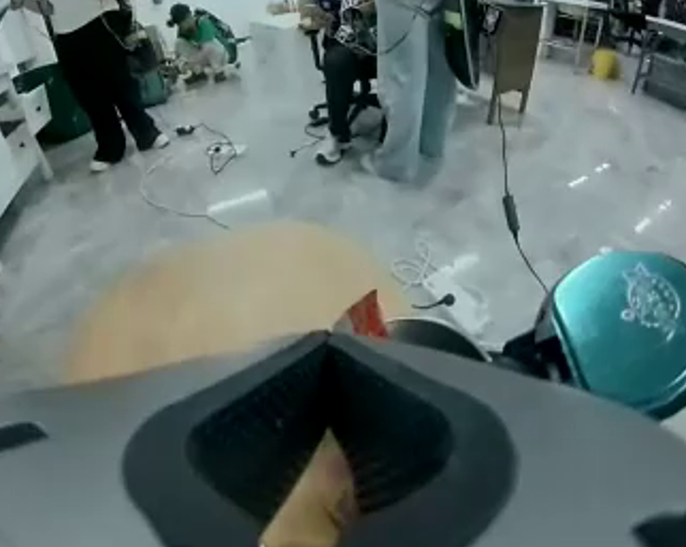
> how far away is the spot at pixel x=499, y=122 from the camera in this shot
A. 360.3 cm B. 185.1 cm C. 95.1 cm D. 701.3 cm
B
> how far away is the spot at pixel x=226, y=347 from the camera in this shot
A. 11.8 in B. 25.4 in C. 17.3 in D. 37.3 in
C
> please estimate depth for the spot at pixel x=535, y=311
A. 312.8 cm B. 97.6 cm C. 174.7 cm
B
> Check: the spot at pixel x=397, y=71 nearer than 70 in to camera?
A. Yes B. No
A
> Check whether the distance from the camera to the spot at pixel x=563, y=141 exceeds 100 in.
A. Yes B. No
B
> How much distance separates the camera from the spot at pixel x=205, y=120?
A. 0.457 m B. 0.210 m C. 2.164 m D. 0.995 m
C
